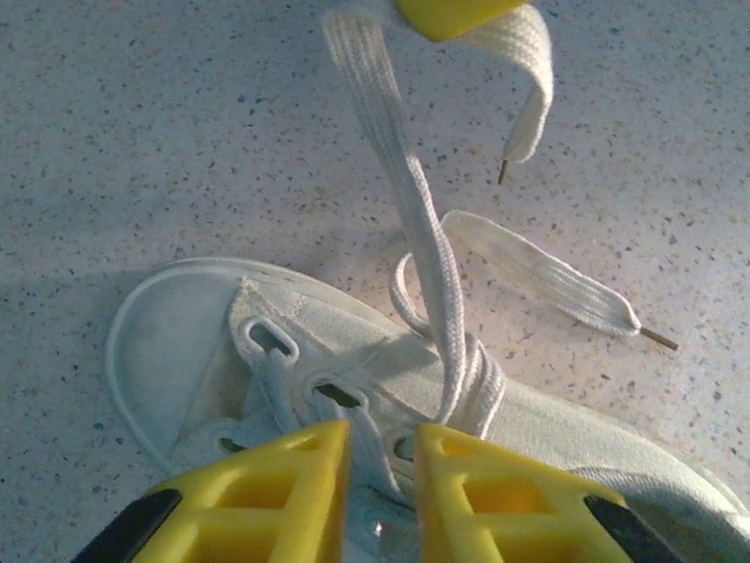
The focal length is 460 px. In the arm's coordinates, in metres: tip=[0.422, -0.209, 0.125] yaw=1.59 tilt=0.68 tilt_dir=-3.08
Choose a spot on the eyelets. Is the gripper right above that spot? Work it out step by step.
Eyelets: at (340, 393)
Going straight down, the gripper lands at: (387, 424)
Gap right in the image ≈ -0.016 m
Gap up in the image ≈ 0.009 m
Image right, in the arm's axes = (cos(yaw), sin(yaw)) = (cos(1.59), sin(1.59)) = (-0.019, 1.000)
Image up, in the arm's axes = (-sin(yaw), cos(yaw)) = (-1.000, -0.019)
Move = gap right × image right + gap up × image up = -0.016 × (-0.019, 1.000) + 0.009 × (-1.000, -0.019) = (-0.009, -0.016) m
Target = tip + move = (0.422, -0.209) + (-0.009, -0.016) = (0.413, -0.225) m
Distance to move = √((-0.009)² + (-0.016)²) = 0.018 m
Lined up (within 0.02 m)? 0.018 < 0.02, so yes
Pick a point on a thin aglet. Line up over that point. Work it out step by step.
Thin aglet: at (660, 340)
Going straight down, the gripper lands at: (387, 424)
Gap right in the image ≈ 0.120 m
Gap up in the image ≈ 0.031 m
Image right, in the arm's axes = (cos(yaw), sin(yaw)) = (cos(1.59), sin(1.59)) = (-0.019, 1.000)
Image up, in the arm's axes = (-sin(yaw), cos(yaw)) = (-1.000, -0.019)
Move = gap right × image right + gap up × image up = 0.120 × (-0.019, 1.000) + 0.031 × (-1.000, -0.019) = (-0.033, 0.119) m
Target = tip + move = (0.422, -0.209) + (-0.033, 0.119) = (0.389, -0.090) m
Distance to move = √((-0.033)² + 0.119²) = 0.123 m
Lined up before the move (within 0.02 m)? 0.123 ≥ 0.02, so no
